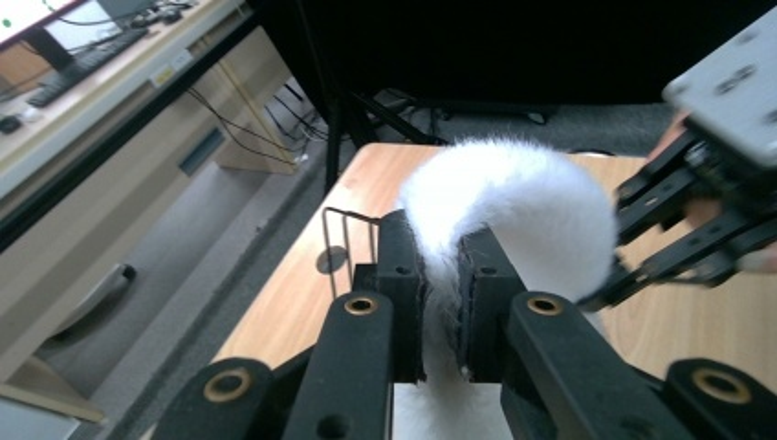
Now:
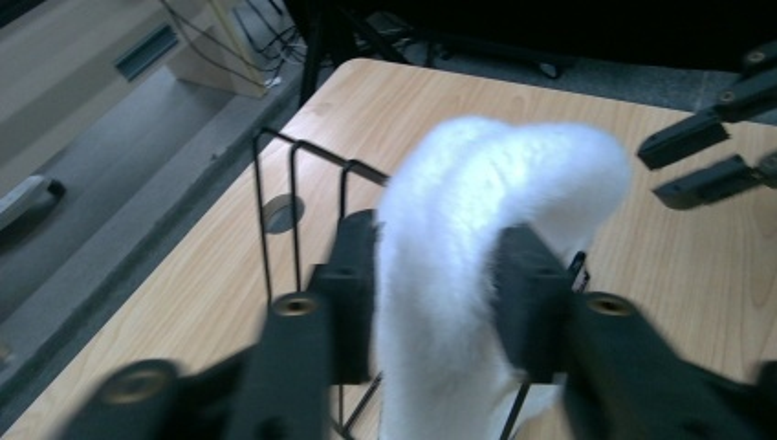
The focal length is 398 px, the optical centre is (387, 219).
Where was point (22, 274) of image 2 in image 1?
[107, 348]
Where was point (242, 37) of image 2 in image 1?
[273, 125]
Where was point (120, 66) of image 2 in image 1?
[182, 166]
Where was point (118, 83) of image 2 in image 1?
[180, 179]
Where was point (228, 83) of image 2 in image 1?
[263, 165]
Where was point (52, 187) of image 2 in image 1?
[125, 272]
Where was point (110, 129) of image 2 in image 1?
[168, 216]
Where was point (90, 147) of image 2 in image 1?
[153, 234]
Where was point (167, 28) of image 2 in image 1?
[216, 129]
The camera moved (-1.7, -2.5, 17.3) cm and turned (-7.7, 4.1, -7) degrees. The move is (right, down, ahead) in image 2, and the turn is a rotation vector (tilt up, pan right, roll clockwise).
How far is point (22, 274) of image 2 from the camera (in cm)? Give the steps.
Same point in image 1: (107, 348)
Lens distortion: small
With the camera's turn undone = (107, 348) rotated by (7.7, -4.1, 7) degrees = (60, 259)
Disparity in x = 60 - 22 = 38 px
Pixels from centre = 60 - 387 = -327 px
Depth = (focal length · move right - pixels from centre · move ahead) / disparity = (398 · (-1.7) - (-327) · 17.3) / 38 = (-676.6 - (-5657.1)) / 38 = 4980.5 / 38 = 131.1 cm
